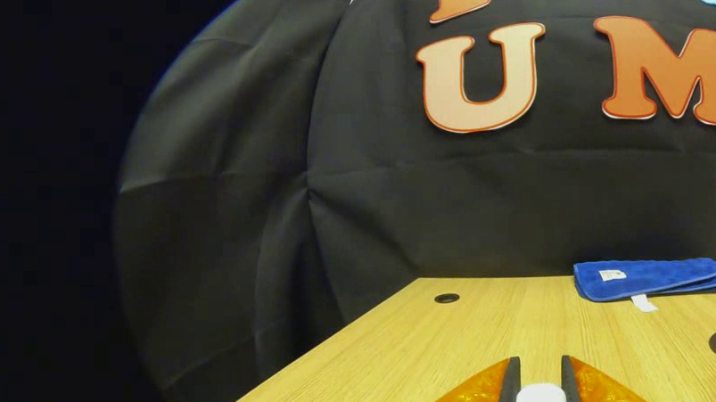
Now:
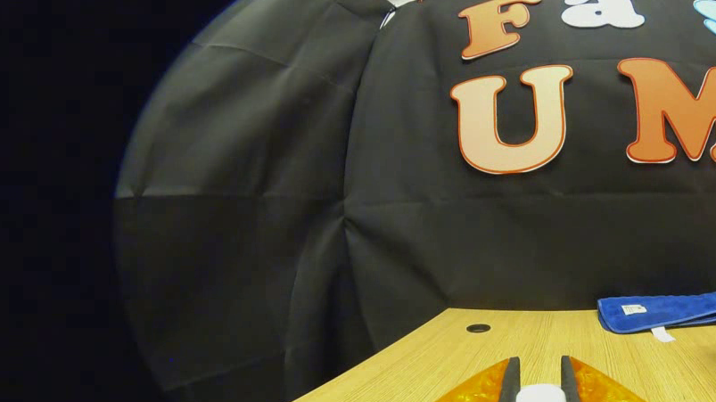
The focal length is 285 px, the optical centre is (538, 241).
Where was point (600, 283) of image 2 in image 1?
[576, 247]
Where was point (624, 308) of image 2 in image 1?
[602, 274]
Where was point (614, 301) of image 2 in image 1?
[592, 266]
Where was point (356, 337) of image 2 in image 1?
[325, 312]
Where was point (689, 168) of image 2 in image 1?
[671, 125]
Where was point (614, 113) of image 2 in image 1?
[590, 69]
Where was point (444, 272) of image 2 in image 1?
[412, 240]
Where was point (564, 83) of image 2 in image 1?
[536, 40]
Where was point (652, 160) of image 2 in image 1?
[630, 116]
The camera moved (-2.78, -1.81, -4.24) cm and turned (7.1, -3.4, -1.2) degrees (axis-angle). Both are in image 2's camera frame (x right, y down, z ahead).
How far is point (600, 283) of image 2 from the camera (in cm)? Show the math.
In image 1: (576, 247)
Lens distortion: small
Corrected for the turn = (576, 247) rotated by (-7.1, 3.4, 1.2) degrees = (593, 284)
Shift in x = 593 - 600 = -7 px, too small to triangulate
Depth by eye ≈ 68.5 cm
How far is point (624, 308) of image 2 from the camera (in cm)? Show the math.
In image 1: (602, 274)
Lens distortion: too large to triangulate
Depth by eye ≈ 61.7 cm
